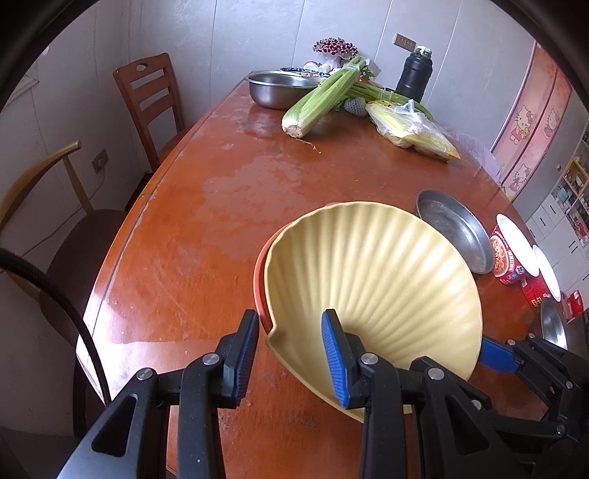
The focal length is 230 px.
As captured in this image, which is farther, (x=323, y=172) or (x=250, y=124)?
(x=250, y=124)

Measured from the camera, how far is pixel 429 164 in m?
0.371

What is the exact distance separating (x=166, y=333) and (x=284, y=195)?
0.175 metres

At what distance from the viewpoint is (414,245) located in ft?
0.493

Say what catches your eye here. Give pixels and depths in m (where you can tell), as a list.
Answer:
- orange plate [260, 280]
- steel bowl [278, 86]: 0.341 m
- yellow shell-shaped ribbed plate [372, 280]: 0.151 m
- black flask [414, 72]

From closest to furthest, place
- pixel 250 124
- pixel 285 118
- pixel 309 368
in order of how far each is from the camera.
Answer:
pixel 309 368 → pixel 285 118 → pixel 250 124

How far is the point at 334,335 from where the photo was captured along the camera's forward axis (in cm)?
9.4

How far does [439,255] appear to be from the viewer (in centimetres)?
14.0

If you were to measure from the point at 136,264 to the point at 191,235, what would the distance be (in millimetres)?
58

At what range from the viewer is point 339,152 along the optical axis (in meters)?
0.317

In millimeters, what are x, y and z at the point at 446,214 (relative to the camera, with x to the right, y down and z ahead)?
(223, -62, 268)

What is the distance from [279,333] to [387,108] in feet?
1.706

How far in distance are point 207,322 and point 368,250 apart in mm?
126

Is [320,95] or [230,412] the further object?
[320,95]

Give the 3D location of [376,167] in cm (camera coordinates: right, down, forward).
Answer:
(13.0, -13.9, 31.1)

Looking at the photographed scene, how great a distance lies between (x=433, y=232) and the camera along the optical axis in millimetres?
143

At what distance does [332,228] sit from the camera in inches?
6.12

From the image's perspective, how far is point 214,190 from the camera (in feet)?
0.745
